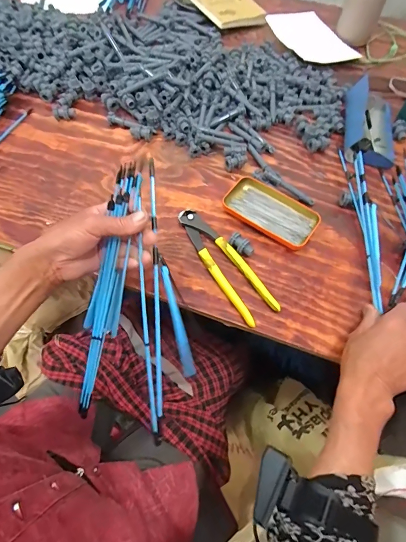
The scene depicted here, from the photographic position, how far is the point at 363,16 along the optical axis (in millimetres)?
774

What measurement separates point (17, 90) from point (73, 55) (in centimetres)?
13.5

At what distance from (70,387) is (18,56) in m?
0.69

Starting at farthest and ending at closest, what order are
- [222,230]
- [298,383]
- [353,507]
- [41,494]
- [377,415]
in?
[298,383] → [222,230] → [377,415] → [353,507] → [41,494]

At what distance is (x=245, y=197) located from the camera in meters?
0.54

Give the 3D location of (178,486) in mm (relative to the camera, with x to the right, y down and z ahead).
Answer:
(-39, 344, 512)

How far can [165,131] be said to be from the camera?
0.60 metres

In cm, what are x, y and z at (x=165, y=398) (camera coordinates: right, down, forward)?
(-6.6, 22.6, 57.1)

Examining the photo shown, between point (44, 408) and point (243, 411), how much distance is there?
1.605ft

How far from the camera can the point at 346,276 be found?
49.0 centimetres

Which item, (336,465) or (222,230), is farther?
(222,230)

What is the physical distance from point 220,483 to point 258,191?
0.56m

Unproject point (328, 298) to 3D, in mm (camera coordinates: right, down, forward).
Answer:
(180, 40, 473)

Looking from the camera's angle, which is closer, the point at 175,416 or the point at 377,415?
the point at 377,415

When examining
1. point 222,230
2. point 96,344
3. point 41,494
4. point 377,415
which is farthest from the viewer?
point 222,230

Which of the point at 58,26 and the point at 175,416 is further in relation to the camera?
the point at 58,26

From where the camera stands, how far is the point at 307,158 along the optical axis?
616mm

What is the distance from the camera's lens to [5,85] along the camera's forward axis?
639 millimetres

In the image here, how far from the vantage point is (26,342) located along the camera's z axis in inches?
34.18

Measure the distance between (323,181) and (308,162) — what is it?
0.178ft

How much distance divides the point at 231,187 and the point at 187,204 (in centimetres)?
7.7

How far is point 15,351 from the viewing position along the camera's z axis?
84.9cm

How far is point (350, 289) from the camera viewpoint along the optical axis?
0.48 metres
